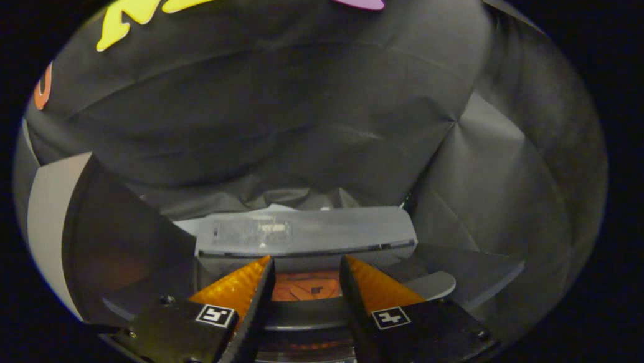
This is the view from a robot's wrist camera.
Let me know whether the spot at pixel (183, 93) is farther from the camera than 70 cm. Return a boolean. false
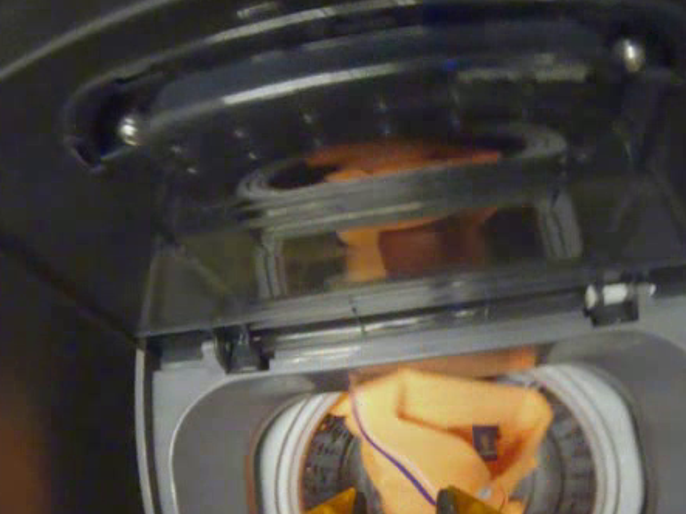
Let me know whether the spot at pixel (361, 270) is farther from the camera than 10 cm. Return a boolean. true
